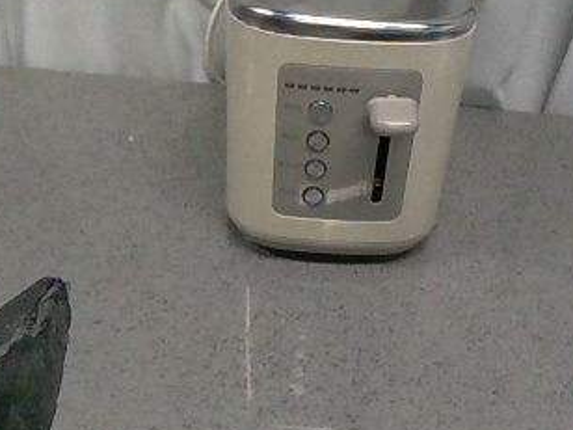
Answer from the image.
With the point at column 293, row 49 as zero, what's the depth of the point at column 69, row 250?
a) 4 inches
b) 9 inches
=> a
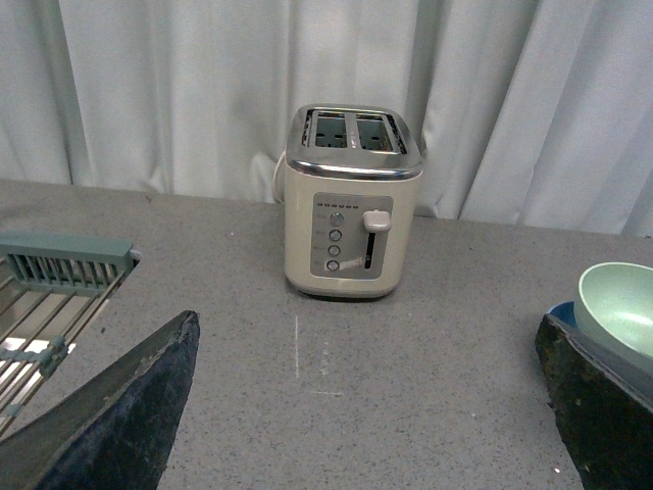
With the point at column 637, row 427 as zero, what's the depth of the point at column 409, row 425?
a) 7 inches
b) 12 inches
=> b
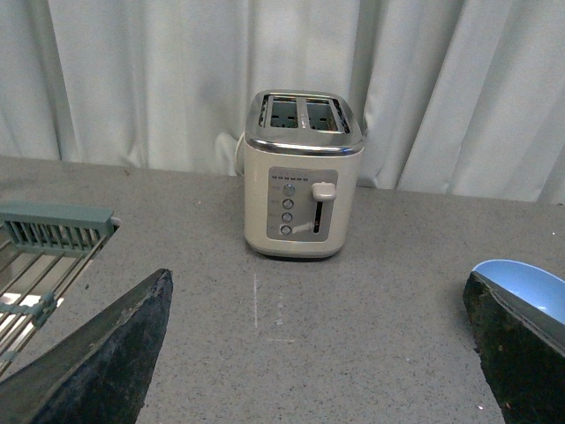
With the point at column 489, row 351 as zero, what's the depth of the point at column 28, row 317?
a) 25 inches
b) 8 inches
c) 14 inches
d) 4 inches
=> c
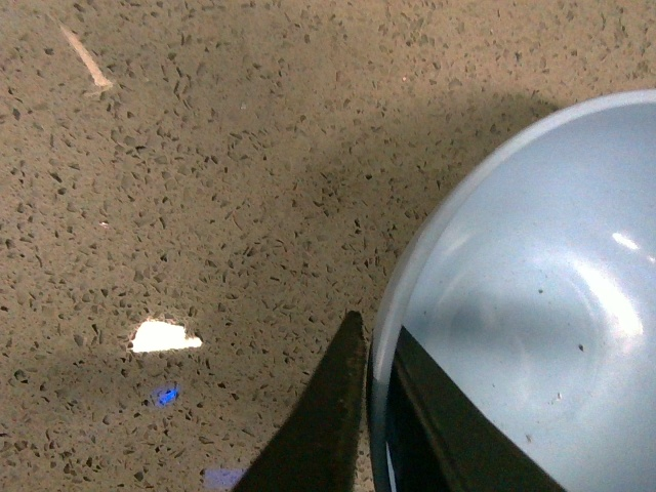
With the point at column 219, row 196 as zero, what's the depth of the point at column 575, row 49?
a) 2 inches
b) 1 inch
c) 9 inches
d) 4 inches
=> b
